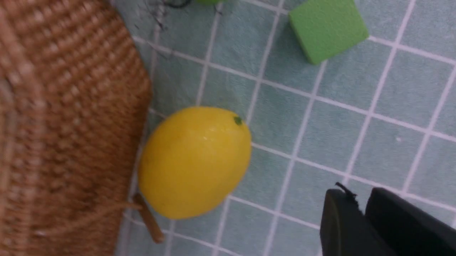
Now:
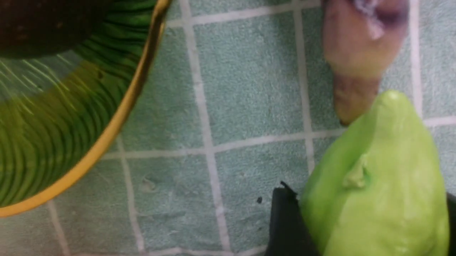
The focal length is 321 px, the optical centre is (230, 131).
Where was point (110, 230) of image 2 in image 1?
out of view
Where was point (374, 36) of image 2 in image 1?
out of view
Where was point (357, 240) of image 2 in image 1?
out of view
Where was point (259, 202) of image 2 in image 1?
out of view
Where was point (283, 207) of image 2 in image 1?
on the gripper
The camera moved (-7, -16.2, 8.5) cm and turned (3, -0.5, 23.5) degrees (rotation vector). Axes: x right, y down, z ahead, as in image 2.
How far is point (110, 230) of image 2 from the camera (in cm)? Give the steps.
Match in image 1: out of view, so can't triangulate
Depth by eye: about 15.3 cm
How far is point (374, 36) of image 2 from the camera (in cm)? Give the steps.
Match in image 1: out of view, so can't triangulate
Depth by eye: about 10.0 cm
